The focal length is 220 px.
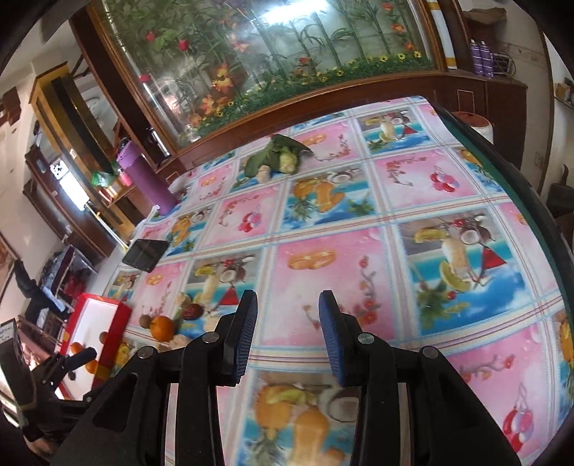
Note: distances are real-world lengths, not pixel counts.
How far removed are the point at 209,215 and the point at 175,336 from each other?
0.25 meters

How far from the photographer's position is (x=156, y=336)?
224mm

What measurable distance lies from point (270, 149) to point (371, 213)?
24.2 centimetres

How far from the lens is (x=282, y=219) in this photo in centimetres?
31.2

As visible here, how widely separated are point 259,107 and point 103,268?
3444 mm

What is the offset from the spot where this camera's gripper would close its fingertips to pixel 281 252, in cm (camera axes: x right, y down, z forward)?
(-0.5, -2.0, 13.8)

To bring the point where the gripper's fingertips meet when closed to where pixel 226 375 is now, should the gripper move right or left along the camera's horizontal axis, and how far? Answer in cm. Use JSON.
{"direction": "left", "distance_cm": 2.1}

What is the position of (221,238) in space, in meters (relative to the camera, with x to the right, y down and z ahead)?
(-0.103, -0.002, 0.345)

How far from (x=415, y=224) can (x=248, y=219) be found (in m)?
0.24

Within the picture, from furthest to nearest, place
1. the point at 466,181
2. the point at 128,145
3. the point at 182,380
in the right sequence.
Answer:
the point at 128,145 → the point at 466,181 → the point at 182,380

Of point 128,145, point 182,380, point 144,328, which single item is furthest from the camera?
point 128,145

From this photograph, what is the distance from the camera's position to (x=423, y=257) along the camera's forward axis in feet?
0.61

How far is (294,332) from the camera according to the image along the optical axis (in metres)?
0.19

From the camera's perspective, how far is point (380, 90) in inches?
34.64

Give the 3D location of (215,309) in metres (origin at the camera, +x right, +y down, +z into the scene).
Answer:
(-0.085, 0.085, 0.248)

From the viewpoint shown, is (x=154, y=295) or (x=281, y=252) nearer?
(x=281, y=252)

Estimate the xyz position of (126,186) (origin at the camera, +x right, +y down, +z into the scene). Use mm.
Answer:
(-1425, -471, 1569)

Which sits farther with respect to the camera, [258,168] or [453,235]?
[258,168]

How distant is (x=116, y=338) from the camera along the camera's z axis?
0.27 metres

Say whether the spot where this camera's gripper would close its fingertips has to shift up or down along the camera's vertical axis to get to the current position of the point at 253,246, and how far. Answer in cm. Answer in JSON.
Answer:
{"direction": "up", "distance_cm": 2.6}

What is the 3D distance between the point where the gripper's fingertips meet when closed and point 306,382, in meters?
0.09

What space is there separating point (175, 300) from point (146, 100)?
5.109 ft

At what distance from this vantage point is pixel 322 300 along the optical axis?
11.3cm

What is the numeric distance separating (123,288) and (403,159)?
60.1cm

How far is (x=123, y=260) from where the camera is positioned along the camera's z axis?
0.44 metres

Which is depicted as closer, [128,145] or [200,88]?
[128,145]

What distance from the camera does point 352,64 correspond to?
881 mm
